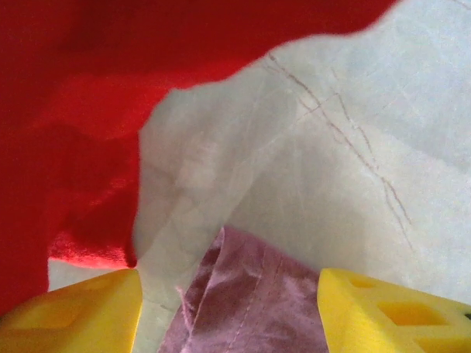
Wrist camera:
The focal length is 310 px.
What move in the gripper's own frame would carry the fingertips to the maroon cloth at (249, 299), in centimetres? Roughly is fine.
Right: 1 cm; down: 1 cm; forward: 0 cm.

